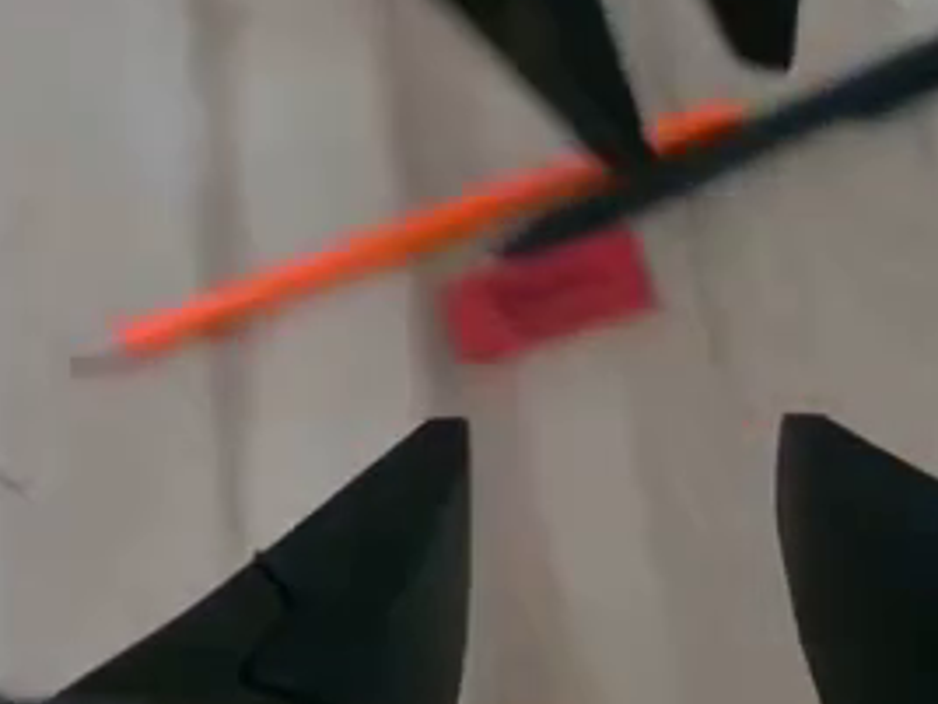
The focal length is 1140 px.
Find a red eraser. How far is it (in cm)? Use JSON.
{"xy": [544, 295], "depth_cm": 26.6}
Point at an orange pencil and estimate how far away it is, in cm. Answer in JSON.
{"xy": [421, 232], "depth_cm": 27.4}
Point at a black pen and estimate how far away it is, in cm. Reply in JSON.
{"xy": [894, 78], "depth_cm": 29.2}
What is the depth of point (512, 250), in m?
0.272
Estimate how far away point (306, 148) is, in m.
0.284
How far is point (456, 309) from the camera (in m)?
0.265
